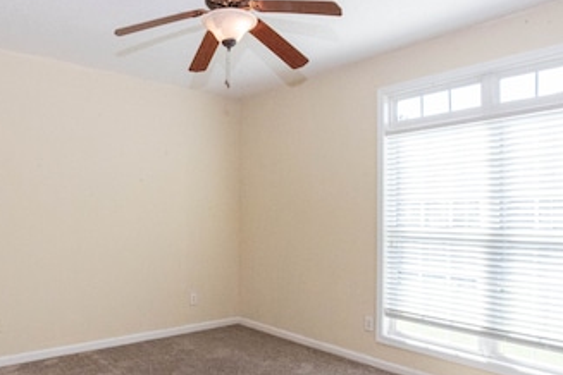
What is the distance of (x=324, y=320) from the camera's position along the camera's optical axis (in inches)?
171

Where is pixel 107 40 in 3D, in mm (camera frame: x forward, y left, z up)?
(3446, 1384, 1156)

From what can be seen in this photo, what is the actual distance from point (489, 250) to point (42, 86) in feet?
12.4

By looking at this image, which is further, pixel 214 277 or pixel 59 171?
pixel 214 277

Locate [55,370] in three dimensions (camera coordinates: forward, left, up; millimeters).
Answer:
(3313, 1808, -1470)

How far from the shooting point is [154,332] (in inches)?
172

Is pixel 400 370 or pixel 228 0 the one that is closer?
pixel 228 0

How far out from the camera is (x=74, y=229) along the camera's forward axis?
3.87 meters

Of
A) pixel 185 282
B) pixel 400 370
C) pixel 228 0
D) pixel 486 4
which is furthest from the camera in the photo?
pixel 185 282

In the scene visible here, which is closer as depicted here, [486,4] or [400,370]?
[486,4]

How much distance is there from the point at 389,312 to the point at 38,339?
3002 mm

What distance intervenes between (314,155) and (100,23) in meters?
2.29

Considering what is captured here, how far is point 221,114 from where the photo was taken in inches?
202

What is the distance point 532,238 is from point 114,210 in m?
3.35

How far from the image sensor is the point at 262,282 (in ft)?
16.3

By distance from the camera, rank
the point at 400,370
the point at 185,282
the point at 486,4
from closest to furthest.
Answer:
the point at 486,4
the point at 400,370
the point at 185,282

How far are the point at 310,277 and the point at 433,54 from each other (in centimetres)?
221

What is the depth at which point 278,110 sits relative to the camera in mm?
4902

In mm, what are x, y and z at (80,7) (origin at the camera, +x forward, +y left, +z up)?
(2874, 1343, 1187)

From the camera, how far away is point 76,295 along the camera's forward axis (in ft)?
12.6

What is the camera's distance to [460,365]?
3.50 metres

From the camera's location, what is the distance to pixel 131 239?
428 centimetres

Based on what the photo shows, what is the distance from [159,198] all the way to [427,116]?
2.58 m
